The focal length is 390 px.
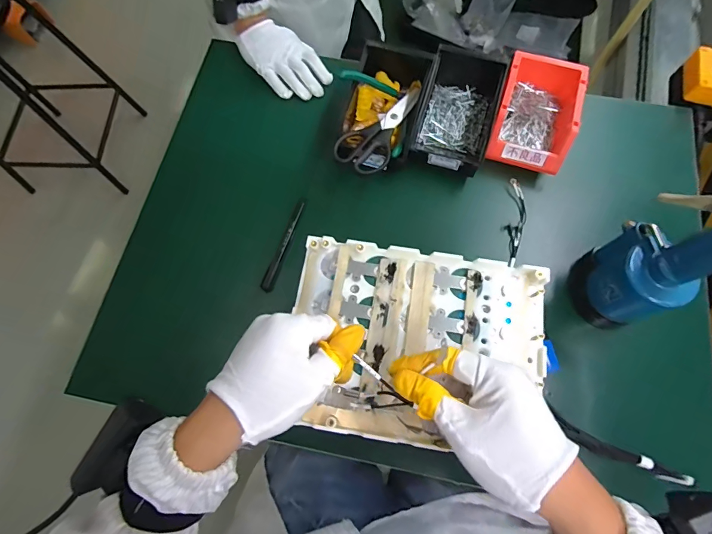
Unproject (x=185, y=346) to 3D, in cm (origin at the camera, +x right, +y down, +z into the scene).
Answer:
(-28.3, 13.1, 64.9)

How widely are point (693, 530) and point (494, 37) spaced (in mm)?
1691

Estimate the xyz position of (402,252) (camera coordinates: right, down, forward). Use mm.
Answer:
(46, -14, 387)

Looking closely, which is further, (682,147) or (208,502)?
(682,147)

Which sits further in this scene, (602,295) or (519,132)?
(519,132)

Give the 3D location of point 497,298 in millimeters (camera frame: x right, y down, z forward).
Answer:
(138, 30, 379)

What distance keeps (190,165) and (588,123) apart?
2.455ft

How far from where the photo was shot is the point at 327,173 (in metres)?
0.579

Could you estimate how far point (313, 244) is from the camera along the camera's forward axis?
15.33 inches

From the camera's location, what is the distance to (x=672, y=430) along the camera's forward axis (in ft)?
1.679

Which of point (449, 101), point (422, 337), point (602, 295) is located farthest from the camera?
point (449, 101)

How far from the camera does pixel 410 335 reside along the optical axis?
365 mm

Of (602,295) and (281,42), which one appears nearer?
(602,295)

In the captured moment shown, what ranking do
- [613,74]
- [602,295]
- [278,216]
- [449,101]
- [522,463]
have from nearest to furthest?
1. [522,463]
2. [602,295]
3. [449,101]
4. [278,216]
5. [613,74]

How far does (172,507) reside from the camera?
26.0 centimetres

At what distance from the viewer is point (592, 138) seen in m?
0.781

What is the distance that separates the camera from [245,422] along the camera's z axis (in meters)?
0.267

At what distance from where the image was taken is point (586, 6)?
164.6 cm

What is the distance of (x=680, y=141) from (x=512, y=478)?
70.1 centimetres

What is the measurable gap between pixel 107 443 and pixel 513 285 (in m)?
0.369

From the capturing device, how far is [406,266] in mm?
386

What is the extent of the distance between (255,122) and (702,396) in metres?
0.742

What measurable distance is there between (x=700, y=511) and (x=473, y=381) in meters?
0.153
